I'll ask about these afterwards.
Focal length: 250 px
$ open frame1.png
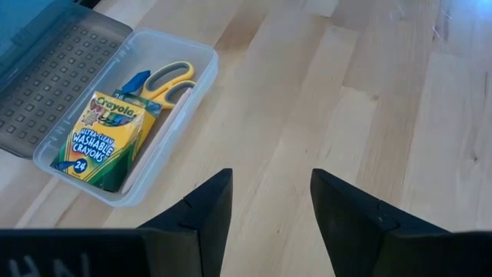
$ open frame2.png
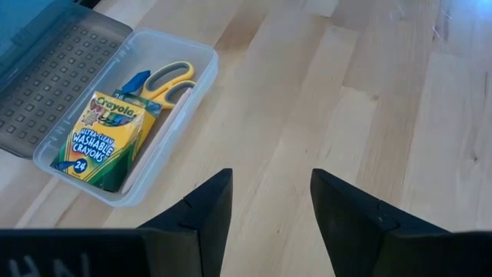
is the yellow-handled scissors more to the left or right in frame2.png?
left

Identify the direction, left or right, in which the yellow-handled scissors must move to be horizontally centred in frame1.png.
right

